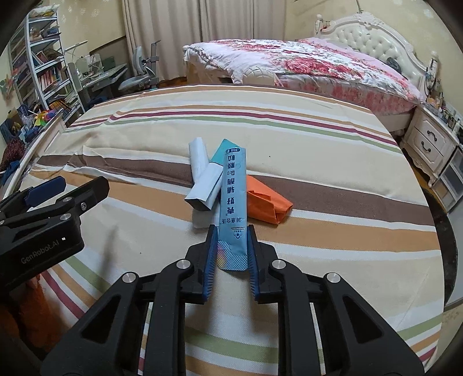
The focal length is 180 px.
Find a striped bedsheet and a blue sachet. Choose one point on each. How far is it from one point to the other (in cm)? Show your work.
Striped bedsheet: pixel (359, 221), depth ≈ 12.5 cm
Blue sachet: pixel (232, 245), depth ≈ 11.2 cm
Gap across the image ≈ 11.1 cm
Depth gap = 12.5 − 11.2 = 1.3 cm
Distance = √(gap across the image² + depth gap²) = √(11.1² + 1.3²) = 11.2 cm
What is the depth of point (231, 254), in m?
0.11
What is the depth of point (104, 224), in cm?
13.7
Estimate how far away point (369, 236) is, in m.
0.12
